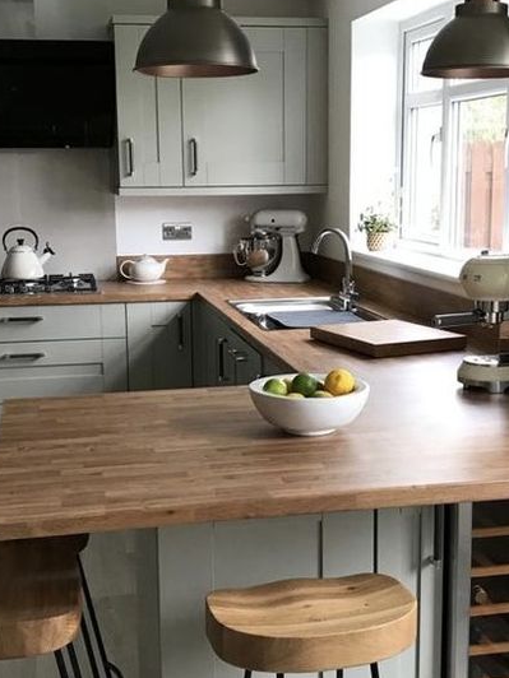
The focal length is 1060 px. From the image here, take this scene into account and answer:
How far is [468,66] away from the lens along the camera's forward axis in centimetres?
222

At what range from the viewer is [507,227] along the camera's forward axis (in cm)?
367

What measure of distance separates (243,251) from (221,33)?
3.13 m

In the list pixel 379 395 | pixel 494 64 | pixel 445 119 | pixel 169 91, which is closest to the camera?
pixel 494 64

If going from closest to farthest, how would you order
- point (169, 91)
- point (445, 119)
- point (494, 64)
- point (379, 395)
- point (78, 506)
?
point (78, 506), point (494, 64), point (379, 395), point (445, 119), point (169, 91)

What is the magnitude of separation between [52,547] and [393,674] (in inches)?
30.4

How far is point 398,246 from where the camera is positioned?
183 inches

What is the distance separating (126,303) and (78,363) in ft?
1.18

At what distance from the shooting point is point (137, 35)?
4.91m

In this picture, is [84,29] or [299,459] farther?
[84,29]

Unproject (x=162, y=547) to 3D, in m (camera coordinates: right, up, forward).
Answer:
(-0.18, -0.41, 2.09)

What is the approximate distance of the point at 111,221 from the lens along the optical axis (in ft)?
17.7

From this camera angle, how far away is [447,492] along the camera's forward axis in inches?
74.2

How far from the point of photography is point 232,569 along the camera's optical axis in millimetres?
2135

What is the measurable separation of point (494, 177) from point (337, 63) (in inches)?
55.6

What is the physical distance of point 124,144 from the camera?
500 cm

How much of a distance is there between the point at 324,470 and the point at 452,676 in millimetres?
603

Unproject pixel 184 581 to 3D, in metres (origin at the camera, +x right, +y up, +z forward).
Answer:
(-0.14, -0.49, 2.11)

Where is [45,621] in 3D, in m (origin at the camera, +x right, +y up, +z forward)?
(-0.37, -0.51, 1.89)

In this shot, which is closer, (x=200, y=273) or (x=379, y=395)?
(x=379, y=395)

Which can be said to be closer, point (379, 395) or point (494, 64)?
point (494, 64)

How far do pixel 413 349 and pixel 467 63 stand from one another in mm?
1180

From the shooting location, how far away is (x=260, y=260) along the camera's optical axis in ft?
17.3
